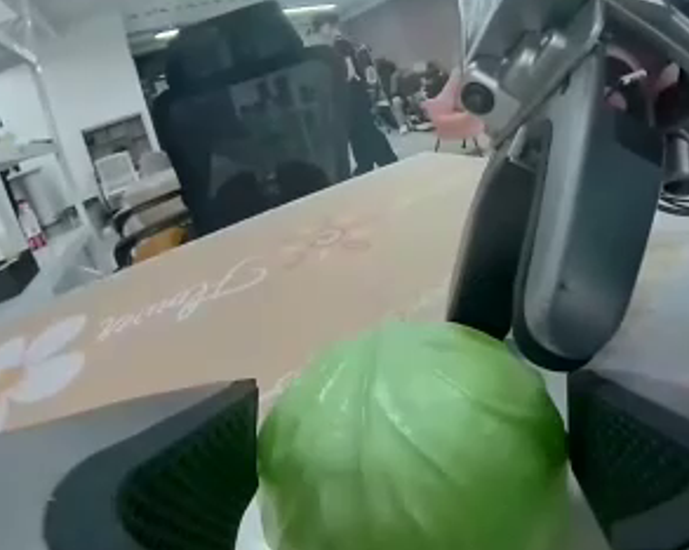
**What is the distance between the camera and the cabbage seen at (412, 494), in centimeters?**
The camera is 8.4 centimeters from the cabbage seen at (412, 494).

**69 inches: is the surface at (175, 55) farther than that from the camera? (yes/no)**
no

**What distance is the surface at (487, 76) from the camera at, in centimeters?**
Depth: 13.3 centimeters.

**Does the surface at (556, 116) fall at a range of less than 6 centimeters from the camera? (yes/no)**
no

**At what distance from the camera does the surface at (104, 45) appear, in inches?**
I'd say 156.8 inches.

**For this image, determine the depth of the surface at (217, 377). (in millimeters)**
The depth is 219 millimeters.

